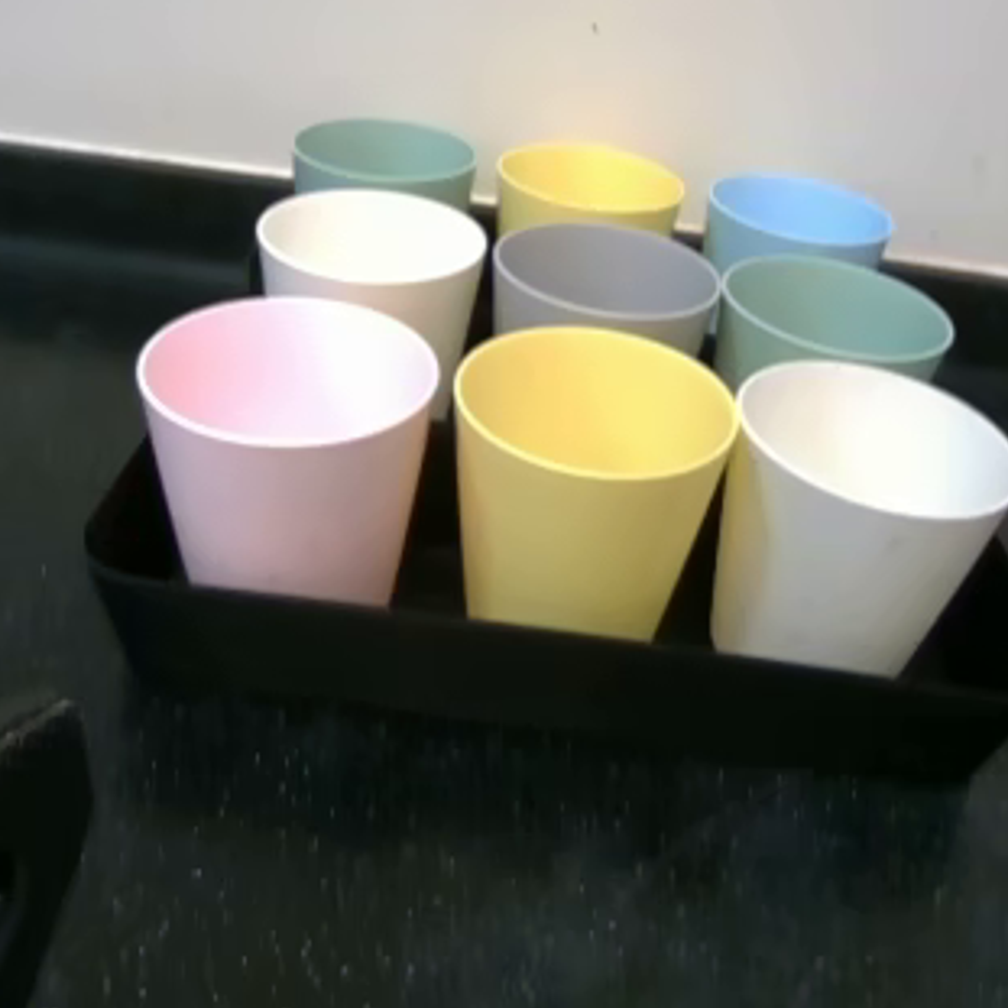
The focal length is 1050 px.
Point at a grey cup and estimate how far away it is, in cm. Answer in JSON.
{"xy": [588, 273], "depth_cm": 38.9}
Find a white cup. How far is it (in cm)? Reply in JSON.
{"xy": [873, 471], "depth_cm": 31.1}
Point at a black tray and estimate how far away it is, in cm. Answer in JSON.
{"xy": [413, 659], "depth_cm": 27.8}
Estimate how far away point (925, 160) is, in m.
0.49
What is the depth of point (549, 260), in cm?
38.4
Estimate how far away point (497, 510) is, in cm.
26.9
